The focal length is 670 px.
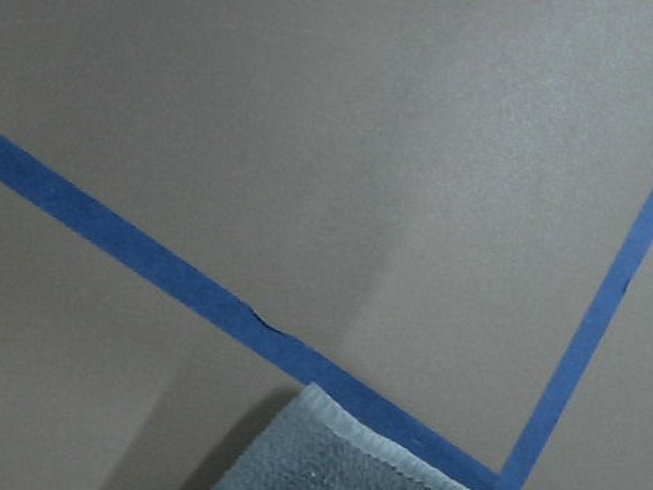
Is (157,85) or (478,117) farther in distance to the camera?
(478,117)

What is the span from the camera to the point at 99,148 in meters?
0.184

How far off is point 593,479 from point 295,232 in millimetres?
134

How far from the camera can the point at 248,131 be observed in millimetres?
196

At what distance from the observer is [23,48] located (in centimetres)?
17.9

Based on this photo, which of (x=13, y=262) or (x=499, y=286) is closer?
(x=13, y=262)

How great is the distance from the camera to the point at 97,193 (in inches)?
7.25

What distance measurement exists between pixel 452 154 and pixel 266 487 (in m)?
0.117

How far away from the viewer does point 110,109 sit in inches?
7.29

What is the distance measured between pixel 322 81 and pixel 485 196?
65 mm

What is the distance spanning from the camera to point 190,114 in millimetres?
191

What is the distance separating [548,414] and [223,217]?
12.6cm

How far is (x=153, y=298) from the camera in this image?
0.188 metres

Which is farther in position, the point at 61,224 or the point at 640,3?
the point at 640,3

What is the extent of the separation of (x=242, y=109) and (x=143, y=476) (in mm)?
107

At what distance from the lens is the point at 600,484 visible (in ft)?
0.750

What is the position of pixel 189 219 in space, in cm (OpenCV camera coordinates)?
(-3.9, -0.7, 19.1)

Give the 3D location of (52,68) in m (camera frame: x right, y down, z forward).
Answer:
(-0.074, -0.048, 0.181)

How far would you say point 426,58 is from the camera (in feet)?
0.697

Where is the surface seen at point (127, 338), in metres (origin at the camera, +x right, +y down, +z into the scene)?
(-0.055, 0.026, 0.186)

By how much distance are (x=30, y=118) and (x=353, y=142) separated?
91 mm
